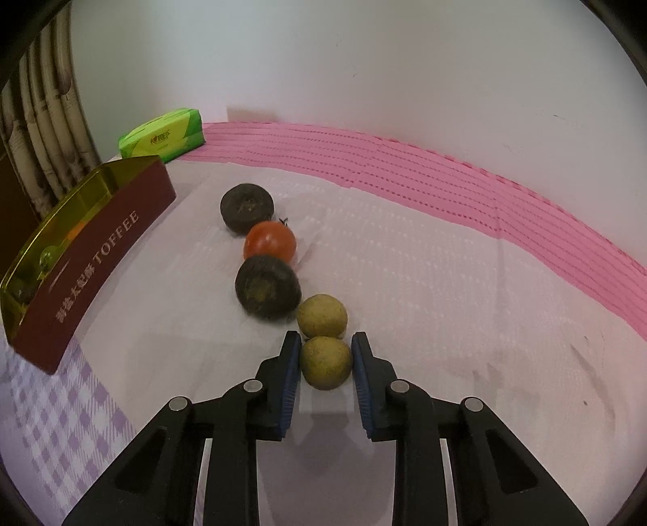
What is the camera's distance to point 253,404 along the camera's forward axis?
7.2 centimetres

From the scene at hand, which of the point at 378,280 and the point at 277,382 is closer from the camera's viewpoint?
the point at 277,382

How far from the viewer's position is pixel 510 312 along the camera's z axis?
5.39 inches

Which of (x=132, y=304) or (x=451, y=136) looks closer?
(x=132, y=304)

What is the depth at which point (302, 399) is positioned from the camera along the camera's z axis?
112 millimetres

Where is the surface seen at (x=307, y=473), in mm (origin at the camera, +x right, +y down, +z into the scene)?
(-8, 92, 88)

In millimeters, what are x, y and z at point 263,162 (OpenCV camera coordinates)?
(-70, -127, 260)

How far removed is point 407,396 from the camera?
2.85 inches

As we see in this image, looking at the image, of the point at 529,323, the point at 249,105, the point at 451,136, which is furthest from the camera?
the point at 249,105

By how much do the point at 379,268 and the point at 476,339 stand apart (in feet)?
0.259

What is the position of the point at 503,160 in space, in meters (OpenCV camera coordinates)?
(0.236, -0.150, 0.242)

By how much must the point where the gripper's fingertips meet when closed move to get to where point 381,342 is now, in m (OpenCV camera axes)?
(0.030, 0.001, 0.002)

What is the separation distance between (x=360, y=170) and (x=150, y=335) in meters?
0.239

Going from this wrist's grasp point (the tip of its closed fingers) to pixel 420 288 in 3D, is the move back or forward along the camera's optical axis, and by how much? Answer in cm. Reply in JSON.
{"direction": "forward", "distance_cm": 2.3}

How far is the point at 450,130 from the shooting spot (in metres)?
0.255

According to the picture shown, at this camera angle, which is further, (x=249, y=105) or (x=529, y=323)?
(x=249, y=105)

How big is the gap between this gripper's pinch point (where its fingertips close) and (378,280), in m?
0.054

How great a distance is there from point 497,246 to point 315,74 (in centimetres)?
32.0

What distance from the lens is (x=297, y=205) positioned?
8.07 inches

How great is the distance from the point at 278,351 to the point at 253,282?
0.039 m

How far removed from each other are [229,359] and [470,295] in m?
0.155

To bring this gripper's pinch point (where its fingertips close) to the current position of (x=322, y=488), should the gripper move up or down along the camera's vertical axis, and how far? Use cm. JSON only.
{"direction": "down", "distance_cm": 6.2}

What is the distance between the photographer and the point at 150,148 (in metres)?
0.259

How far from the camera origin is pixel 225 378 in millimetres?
117

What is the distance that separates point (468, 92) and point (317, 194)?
0.236 metres

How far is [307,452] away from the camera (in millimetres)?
95

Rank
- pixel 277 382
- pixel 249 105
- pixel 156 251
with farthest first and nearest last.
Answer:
pixel 249 105 > pixel 156 251 > pixel 277 382
